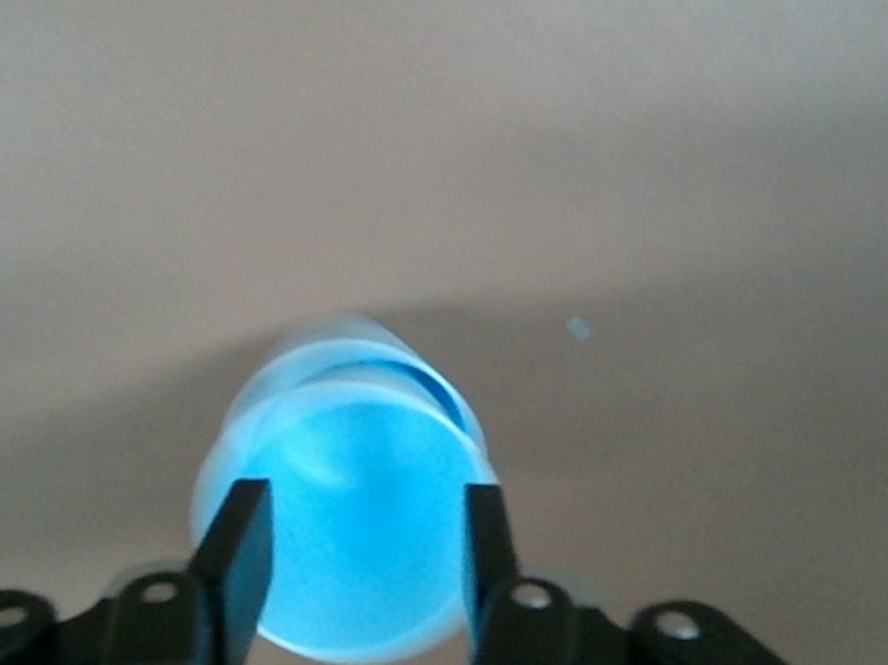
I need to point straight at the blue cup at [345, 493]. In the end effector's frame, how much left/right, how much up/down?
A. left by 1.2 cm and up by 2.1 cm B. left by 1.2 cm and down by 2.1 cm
B
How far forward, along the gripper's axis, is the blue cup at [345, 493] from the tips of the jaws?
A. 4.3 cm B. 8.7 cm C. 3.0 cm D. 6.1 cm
B
